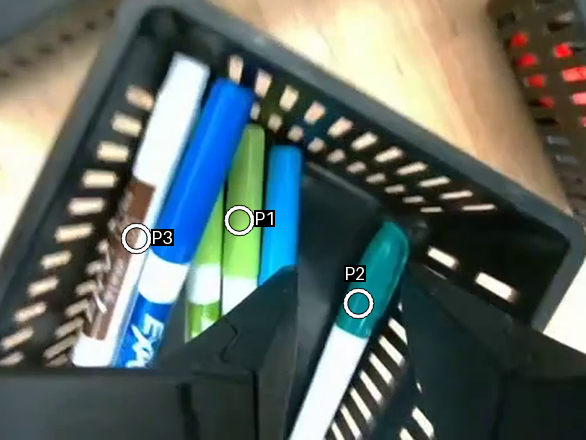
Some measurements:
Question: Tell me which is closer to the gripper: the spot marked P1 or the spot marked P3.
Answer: The spot marked P1

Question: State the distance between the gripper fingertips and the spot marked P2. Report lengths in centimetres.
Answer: 2 cm

